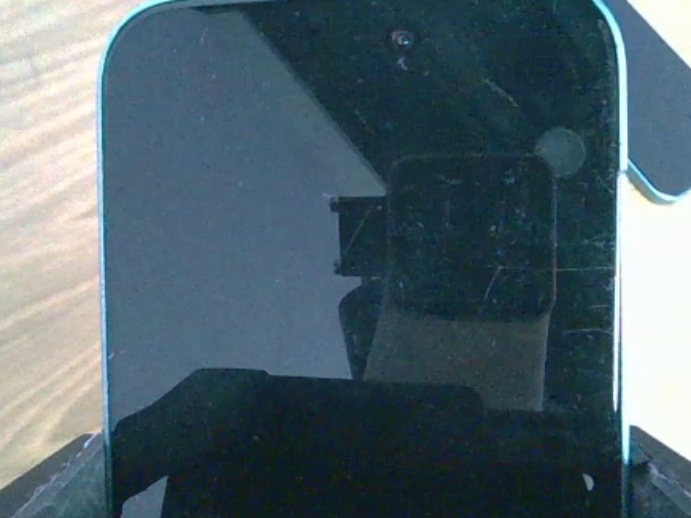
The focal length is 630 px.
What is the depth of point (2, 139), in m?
0.263
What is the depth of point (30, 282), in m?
0.243
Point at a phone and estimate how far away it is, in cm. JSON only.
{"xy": [362, 181], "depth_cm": 7.9}
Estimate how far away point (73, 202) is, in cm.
25.7
